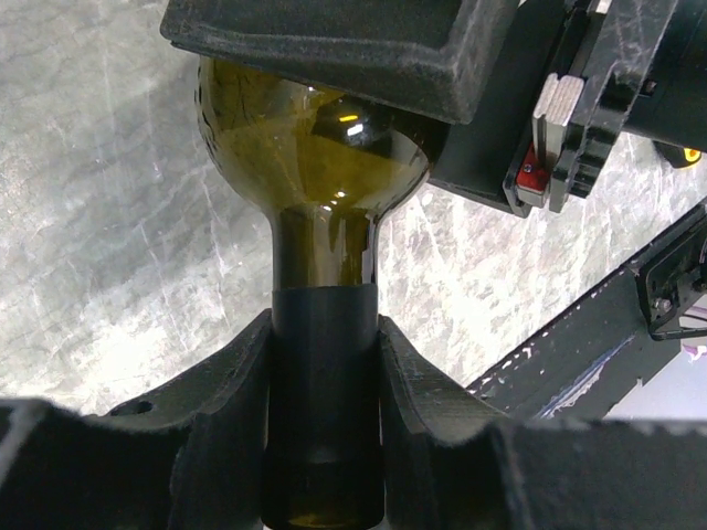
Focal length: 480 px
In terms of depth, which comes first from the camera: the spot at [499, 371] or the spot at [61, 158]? The spot at [61, 158].
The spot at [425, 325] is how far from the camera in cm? Maybe 30.3 centimeters.
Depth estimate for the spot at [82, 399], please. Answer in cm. Somewhere near 21.0 centimeters.
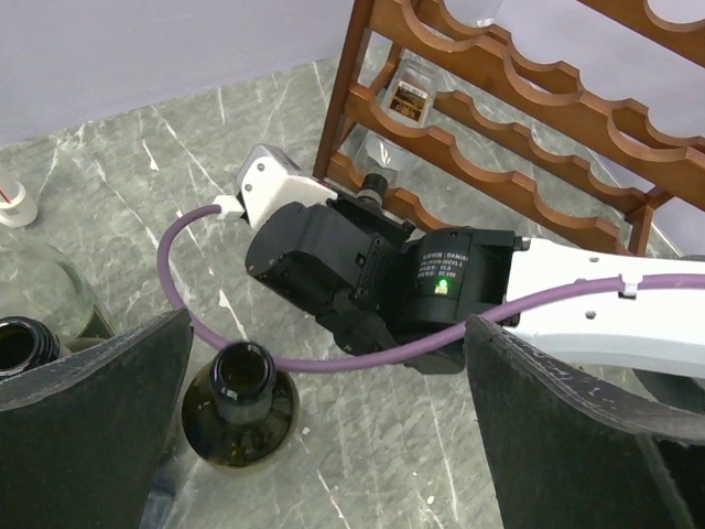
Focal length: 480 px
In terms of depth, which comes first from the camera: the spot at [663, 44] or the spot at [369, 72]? The spot at [663, 44].
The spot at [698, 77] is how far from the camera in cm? Maybe 63.8 centimeters.
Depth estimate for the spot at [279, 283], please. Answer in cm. Somewhere near 29.2 centimeters.
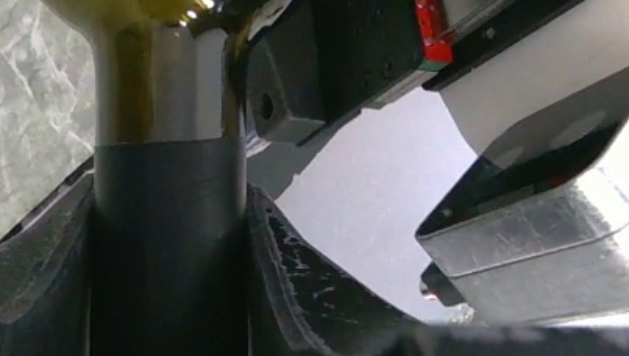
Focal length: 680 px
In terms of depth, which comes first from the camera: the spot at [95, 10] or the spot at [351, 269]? The spot at [95, 10].
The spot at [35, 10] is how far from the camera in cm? Maybe 24.1 centimeters.
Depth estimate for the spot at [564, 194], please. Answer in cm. Somewhere near 10.8 centimeters.
